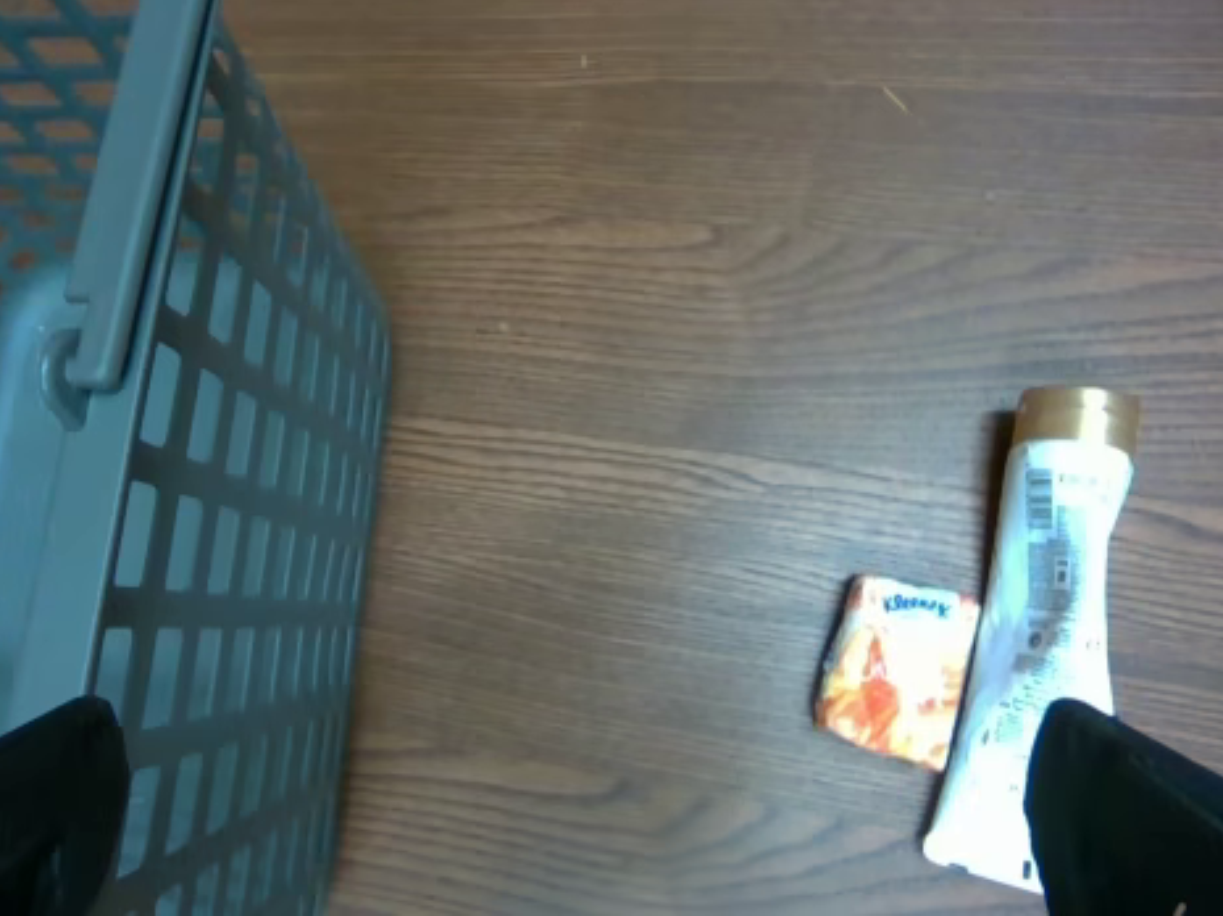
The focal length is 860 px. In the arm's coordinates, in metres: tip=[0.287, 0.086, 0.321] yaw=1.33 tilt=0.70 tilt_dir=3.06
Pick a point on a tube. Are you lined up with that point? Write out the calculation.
Tube: at (1042, 638)
Where the gripper would land, going straight down: (654, 675)
Error right in the picture ≈ 0.164 m
Error up in the picture ≈ 0.017 m
Picture right, in the arm's axes = (cos(yaw), sin(yaw)) = (cos(1.33), sin(1.33)) = (0.238, 0.971)
Picture up, in the arm's axes = (-sin(yaw), cos(yaw)) = (-0.971, 0.238)
Move = error right × picture right + error up × picture up = 0.164 × (0.238, 0.971) + 0.017 × (-0.971, 0.238) = (0.023, 0.163) m
Goal = tip + move = (0.287, 0.086) + (0.023, 0.163) = (0.310, 0.249) m
Distance to move = √(0.023² + 0.163²) = 0.165 m
Lined up (within 0.02 m)? 0.165 ≥ 0.02, so no
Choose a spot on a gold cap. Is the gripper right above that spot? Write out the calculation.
Gold cap: at (1082, 414)
Where the gripper would land, going straight down: (654, 675)
Error right in the picture ≈ 0.185 m
Error up in the picture ≈ 0.108 m
Picture right, in the arm's axes = (cos(yaw), sin(yaw)) = (cos(1.33), sin(1.33)) = (0.238, 0.971)
Picture up, in the arm's axes = (-sin(yaw), cos(yaw)) = (-0.971, 0.238)
Move = error right × picture right + error up × picture up = 0.185 × (0.238, 0.971) + 0.108 × (-0.971, 0.238) = (-0.061, 0.205) m
Goal = tip + move = (0.287, 0.086) + (-0.061, 0.205) = (0.226, 0.291) m
Distance to move = √((-0.061)² + 0.205²) = 0.214 m
Lined up (within 0.02 m)? 0.214 ≥ 0.02, so no
